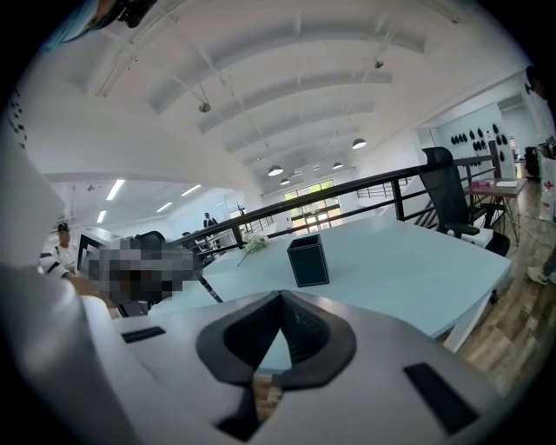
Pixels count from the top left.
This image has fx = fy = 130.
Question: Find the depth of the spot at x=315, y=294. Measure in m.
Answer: 0.31

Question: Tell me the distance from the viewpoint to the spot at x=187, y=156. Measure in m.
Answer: 2.96

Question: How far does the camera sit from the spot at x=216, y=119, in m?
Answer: 2.78

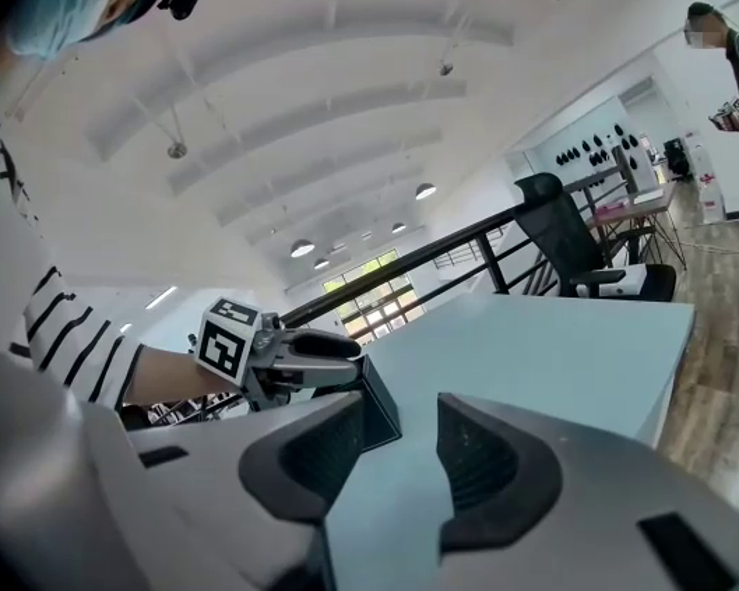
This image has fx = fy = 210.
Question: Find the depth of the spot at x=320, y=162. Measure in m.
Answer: 3.87

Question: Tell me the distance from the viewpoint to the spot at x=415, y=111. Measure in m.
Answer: 3.33

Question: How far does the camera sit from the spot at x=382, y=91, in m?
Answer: 2.70

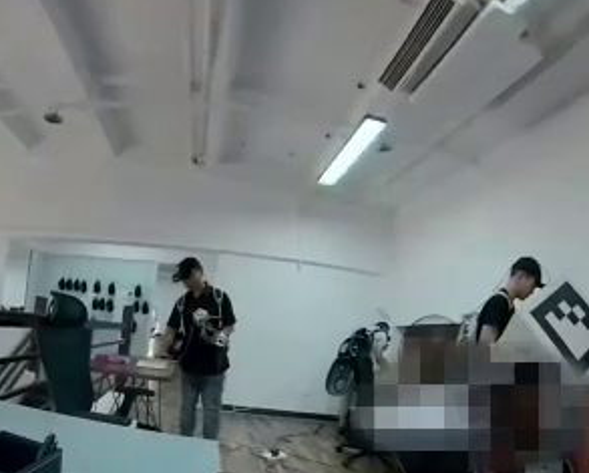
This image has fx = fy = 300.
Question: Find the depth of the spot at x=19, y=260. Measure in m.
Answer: 4.19

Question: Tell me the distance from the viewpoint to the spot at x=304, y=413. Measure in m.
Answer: 4.00

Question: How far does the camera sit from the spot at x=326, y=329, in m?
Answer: 4.48

